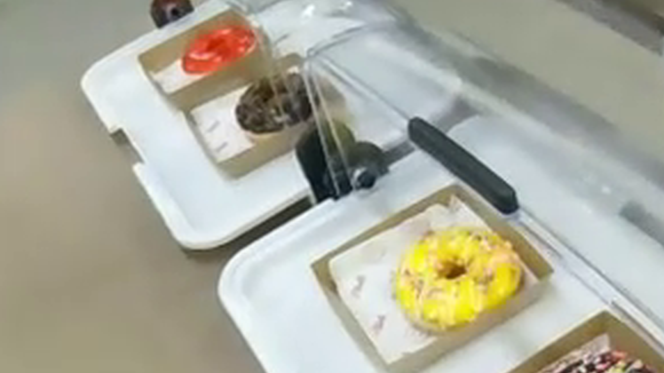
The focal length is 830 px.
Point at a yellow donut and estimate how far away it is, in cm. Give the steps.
Pixel: (461, 273)
Edge pixels: (399, 305), (510, 245)
Size in the image = sqrt((510 - 399)^2 + (305 - 245)^2) = 126 px
True size ≈ 9.4 cm
Depth = focal length * true size / size in the image = 830 * 9.4 / 126 = 61.9 cm
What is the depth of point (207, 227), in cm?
76.8
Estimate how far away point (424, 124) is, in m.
0.447
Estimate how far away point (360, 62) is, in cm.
55.4
